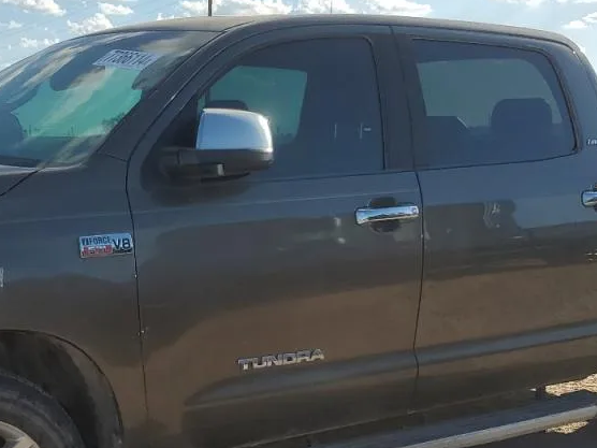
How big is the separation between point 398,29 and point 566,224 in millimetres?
1089

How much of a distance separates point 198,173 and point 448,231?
1.16 metres

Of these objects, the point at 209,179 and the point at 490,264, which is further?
the point at 490,264

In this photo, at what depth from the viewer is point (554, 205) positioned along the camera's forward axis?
4.47 m

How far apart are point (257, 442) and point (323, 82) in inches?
54.1

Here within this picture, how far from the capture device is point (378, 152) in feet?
13.1

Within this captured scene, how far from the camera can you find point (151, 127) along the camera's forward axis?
3422 millimetres

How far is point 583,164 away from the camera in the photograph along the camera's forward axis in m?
4.68

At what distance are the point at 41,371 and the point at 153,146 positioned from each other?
832 mm

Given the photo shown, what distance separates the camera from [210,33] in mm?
3796

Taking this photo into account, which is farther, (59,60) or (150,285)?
(59,60)

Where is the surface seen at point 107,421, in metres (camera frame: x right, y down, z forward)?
(-0.62, 0.64, 3.30)

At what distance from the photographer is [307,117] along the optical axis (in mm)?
3894

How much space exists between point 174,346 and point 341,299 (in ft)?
2.28

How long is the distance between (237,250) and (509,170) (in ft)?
4.71

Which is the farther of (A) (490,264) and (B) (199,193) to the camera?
(A) (490,264)

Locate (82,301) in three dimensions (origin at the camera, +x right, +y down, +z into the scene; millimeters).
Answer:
(-670, 238, 3152)

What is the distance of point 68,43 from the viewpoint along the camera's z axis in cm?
433

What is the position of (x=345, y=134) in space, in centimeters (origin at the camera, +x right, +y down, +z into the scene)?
(17, -33, 394)

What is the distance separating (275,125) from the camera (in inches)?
149

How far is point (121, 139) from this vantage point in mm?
3386
